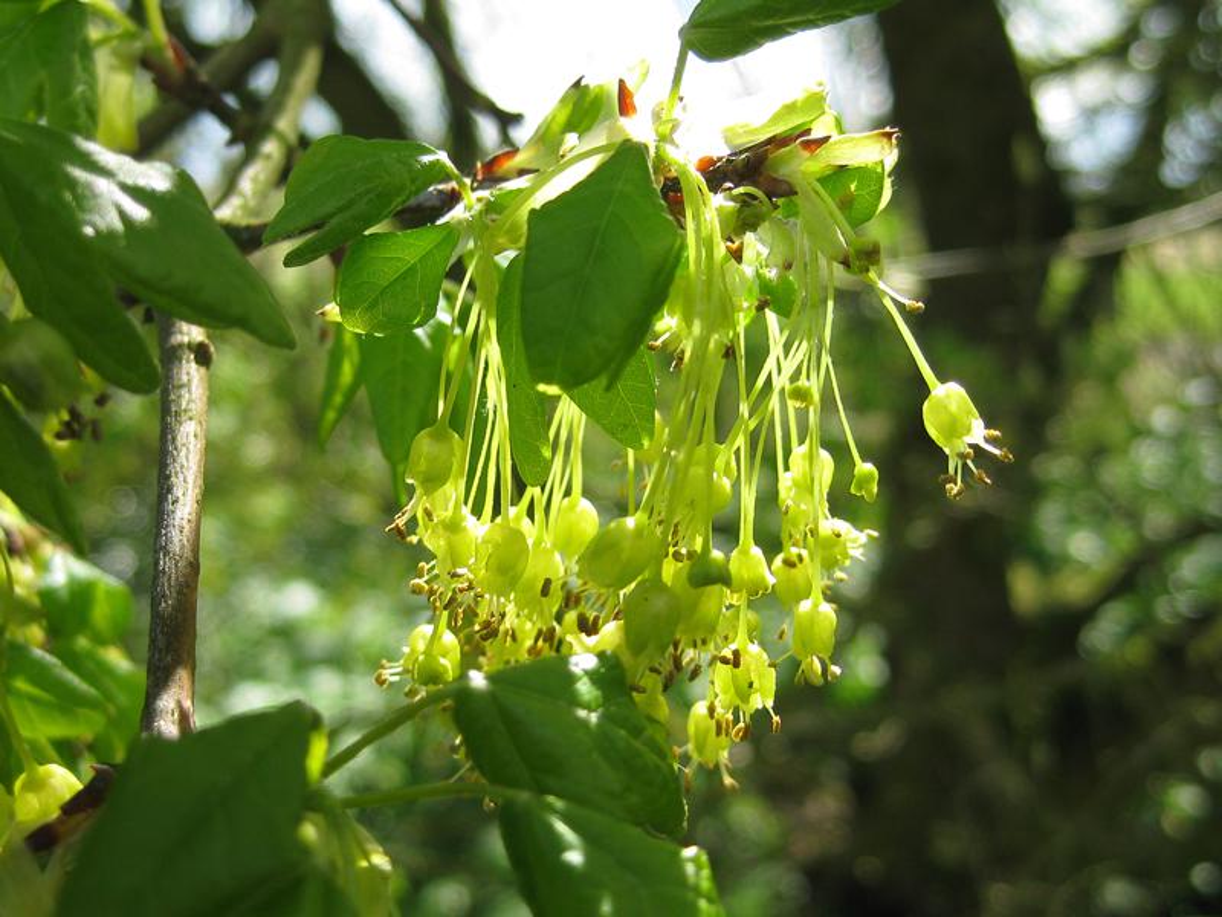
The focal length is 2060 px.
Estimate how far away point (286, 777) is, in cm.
14.5
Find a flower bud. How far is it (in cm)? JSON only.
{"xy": [649, 619], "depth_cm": 17.4}
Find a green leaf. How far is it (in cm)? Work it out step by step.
Position in the image: (596, 271)
Endpoints: (556, 384), (639, 145)
Span in pixels = √((639 - 556)² + (384 - 145)²) = 253 px
Real span ≈ 2.0 cm
Depth = focal length × real span / span in pixels = 2060 × 2.0 / 253 = 16.3 cm
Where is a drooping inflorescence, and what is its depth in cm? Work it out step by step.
Position in the image: (695, 445)
Endpoints: (567, 653), (811, 90)
Span in pixels = √((811 - 567)² + (653 - 90)²) = 614 px
Real span ≈ 5.6 cm
Depth = focal length × real span / span in pixels = 2060 × 5.6 / 614 = 18.8 cm
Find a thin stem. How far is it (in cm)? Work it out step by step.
Position in the image: (420, 793)
Endpoints: (339, 803), (500, 787)
Span in pixels = √((500 - 339)² + (803 - 787)²) = 162 px
Real span ≈ 1.3 cm
Depth = focal length × real span / span in pixels = 2060 × 1.3 / 162 = 16.5 cm
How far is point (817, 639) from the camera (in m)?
0.19
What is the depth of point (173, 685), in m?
0.17
